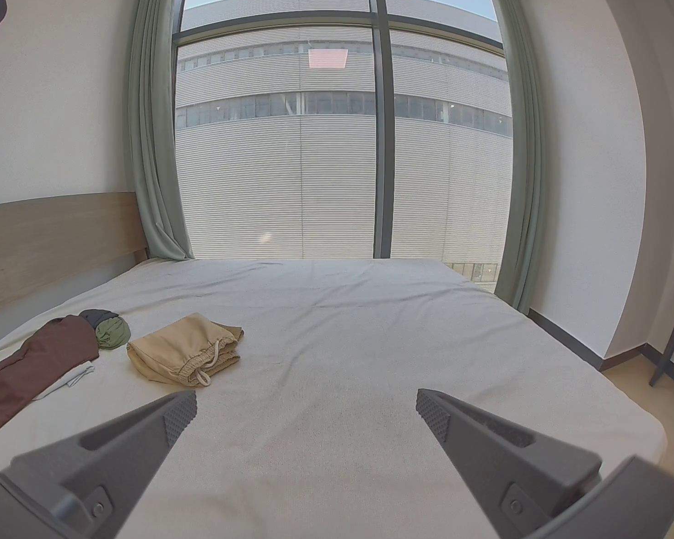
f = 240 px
distance from camera to the spot at <284, 337>: 2.0 ft
the spot at <172, 332> camera depth: 1.7 ft
the spot at <390, 141> distance from viewpoint: 4.3 ft
the spot at <295, 232> depth: 5.1 ft
measured depth of the spot at <444, 276>: 3.9 ft
the spot at <461, 381> range from camera: 1.5 ft
the spot at <205, 160> → the spot at <390, 141> length: 3.9 ft
camera depth of the spot at <205, 160>: 4.4 ft
